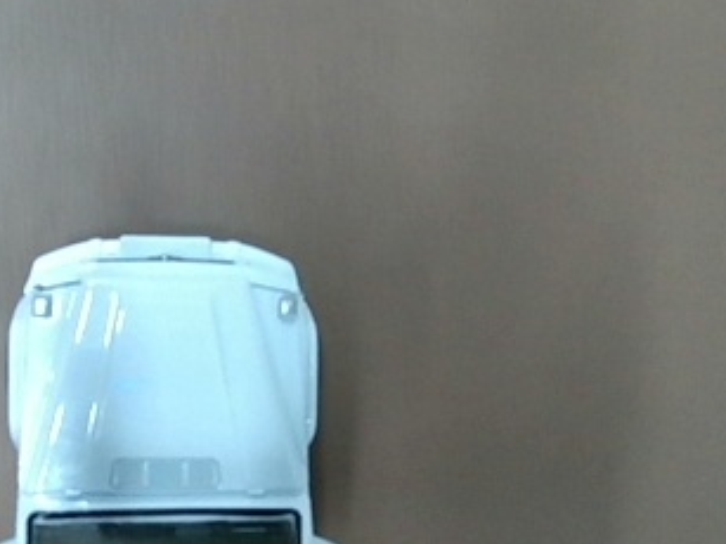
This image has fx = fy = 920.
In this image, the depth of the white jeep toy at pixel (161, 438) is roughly 13.2 centimeters.
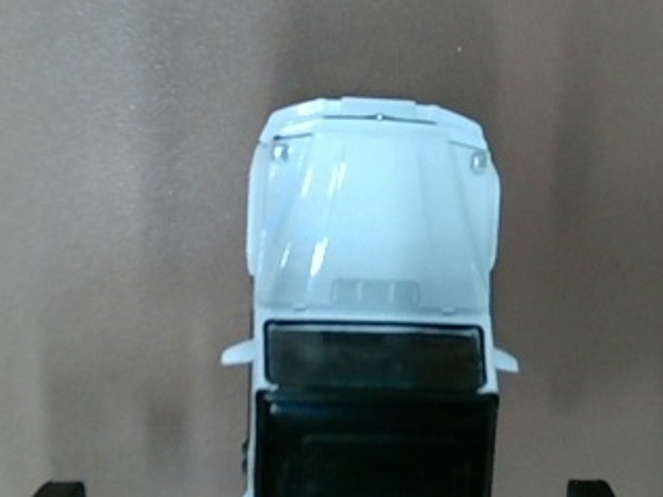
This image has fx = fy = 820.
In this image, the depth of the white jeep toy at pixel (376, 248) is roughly 14.7 centimeters.
